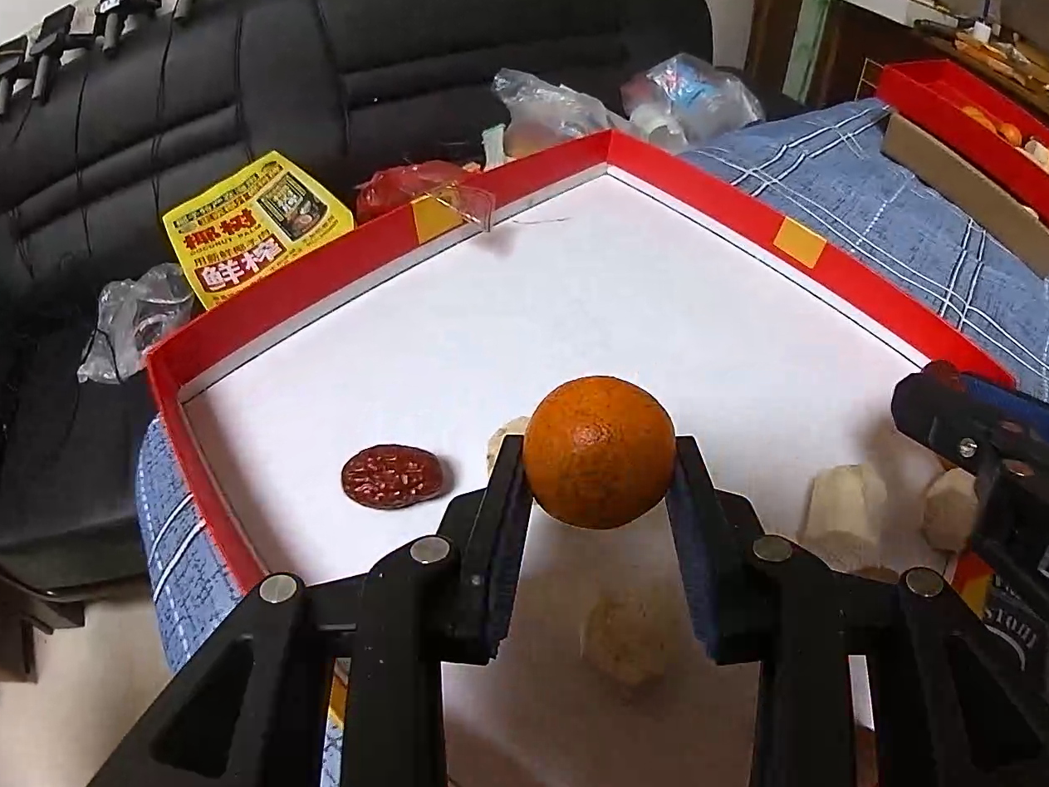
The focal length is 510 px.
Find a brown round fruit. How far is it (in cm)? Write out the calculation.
Location: (596, 454)
Opposite edges: (522, 452), (674, 452)
Size in pixels = 674 − 522 = 152 px
Actual size ≈ 3.1 cm
Distance from the camera = focal length × actual size / size in pixels = 510 × 3.1 / 152 = 10.4 cm
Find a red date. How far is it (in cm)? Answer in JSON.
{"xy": [384, 477], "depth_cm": 13.3}
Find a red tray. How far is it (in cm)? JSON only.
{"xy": [933, 94], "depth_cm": 34.9}
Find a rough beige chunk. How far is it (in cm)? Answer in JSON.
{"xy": [845, 510], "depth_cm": 13.8}
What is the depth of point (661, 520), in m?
0.152
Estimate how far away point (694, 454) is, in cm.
10.5
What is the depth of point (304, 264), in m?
0.172
